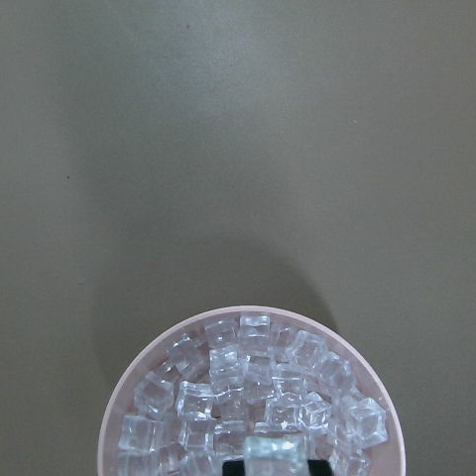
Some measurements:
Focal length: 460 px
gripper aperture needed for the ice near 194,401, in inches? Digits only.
1.1
